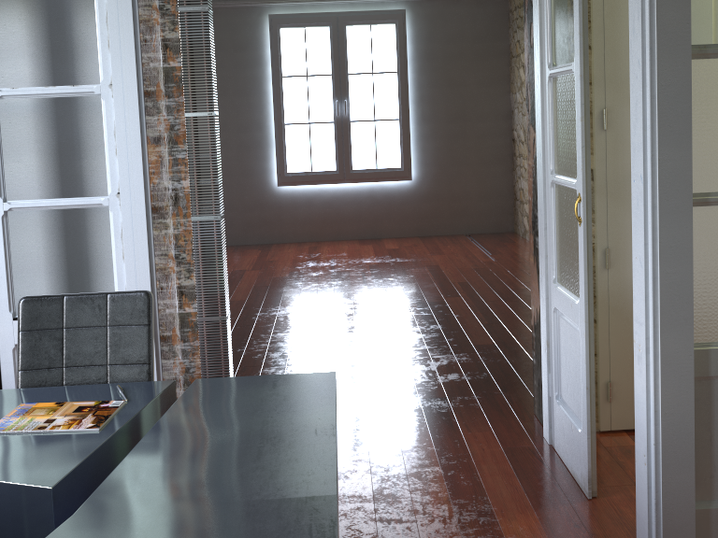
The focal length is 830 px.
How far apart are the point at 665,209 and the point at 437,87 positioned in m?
7.54

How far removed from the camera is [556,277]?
11.3ft

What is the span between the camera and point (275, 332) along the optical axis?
578 cm

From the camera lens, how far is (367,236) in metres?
9.88

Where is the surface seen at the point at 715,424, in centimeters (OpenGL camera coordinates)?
(108, -47, -255)

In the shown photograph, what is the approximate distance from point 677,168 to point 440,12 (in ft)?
25.1

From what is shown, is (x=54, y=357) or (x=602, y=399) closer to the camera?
(x=54, y=357)

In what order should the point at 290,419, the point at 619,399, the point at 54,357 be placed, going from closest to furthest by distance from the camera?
1. the point at 290,419
2. the point at 54,357
3. the point at 619,399

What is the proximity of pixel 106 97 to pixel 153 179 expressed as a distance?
0.36 meters

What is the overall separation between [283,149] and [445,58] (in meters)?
2.18

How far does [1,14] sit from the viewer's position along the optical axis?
340 centimetres

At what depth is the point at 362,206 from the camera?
982 cm

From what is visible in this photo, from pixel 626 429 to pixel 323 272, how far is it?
4465mm

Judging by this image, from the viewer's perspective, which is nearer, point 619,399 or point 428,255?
point 619,399

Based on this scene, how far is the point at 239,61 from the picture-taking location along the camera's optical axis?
947 centimetres

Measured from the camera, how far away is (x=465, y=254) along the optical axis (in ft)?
27.9

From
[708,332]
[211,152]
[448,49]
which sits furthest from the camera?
[448,49]

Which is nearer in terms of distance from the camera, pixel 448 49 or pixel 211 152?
pixel 211 152

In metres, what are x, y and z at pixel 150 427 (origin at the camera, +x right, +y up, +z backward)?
(-0.60, -0.45, -2.43)

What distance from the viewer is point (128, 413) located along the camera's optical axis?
2.35 m

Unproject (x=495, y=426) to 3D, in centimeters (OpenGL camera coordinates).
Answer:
(63, -72, -390)

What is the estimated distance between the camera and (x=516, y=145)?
31.2 ft

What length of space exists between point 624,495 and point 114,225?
2186mm
